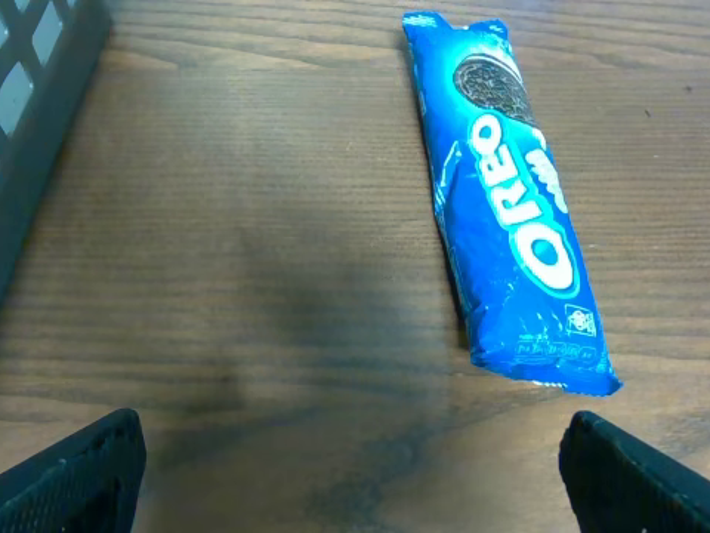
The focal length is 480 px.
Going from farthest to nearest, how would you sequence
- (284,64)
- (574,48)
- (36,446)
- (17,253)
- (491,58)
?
1. (574,48)
2. (284,64)
3. (491,58)
4. (17,253)
5. (36,446)

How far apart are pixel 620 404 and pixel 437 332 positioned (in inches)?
2.99

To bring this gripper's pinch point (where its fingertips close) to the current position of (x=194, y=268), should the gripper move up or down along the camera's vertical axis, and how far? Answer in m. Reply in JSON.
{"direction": "up", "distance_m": 0.033}

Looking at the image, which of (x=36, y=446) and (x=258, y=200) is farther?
(x=258, y=200)

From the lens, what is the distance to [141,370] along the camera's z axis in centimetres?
17.8

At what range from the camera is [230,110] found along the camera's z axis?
241 millimetres

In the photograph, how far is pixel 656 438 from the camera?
18.2 centimetres

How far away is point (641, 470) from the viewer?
7.0 centimetres

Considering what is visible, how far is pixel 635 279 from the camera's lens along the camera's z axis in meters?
0.215

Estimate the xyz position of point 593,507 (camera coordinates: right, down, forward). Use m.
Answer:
(0.042, 0.042, 0.084)

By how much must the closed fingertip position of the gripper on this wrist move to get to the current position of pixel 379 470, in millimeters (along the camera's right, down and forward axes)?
(11, 38, 74)

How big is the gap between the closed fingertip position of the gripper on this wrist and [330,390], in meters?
0.086

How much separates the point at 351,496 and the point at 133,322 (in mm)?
105

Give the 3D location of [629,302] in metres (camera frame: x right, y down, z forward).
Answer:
(0.119, 0.016, 0.209)

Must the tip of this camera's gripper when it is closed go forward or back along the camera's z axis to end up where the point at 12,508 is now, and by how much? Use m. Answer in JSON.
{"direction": "back", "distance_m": 0.035}

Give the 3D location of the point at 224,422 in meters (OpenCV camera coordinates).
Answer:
(-0.047, 0.056, 0.172)

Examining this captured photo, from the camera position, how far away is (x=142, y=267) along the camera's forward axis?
0.197 m

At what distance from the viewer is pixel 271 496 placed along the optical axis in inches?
6.38

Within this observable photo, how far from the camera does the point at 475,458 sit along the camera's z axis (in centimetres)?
17.4

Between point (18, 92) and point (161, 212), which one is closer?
point (18, 92)

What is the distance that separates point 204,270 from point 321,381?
67mm

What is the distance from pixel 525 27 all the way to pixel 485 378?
22.3cm

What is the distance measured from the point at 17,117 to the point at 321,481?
0.167 meters

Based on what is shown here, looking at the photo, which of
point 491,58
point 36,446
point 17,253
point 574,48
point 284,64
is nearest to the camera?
point 36,446

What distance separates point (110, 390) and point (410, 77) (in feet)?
0.691

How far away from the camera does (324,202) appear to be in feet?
0.720
